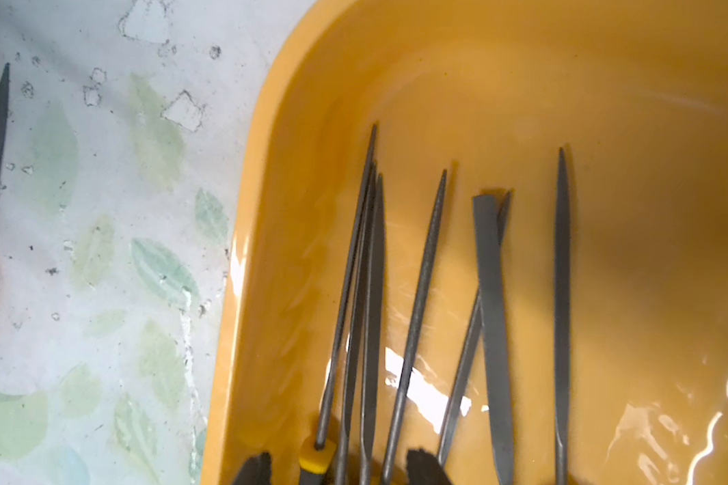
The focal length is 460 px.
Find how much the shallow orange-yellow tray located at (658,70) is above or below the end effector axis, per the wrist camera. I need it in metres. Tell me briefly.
Approximately 0.062 metres up.
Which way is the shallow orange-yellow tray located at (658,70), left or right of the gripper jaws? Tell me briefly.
Looks like right.
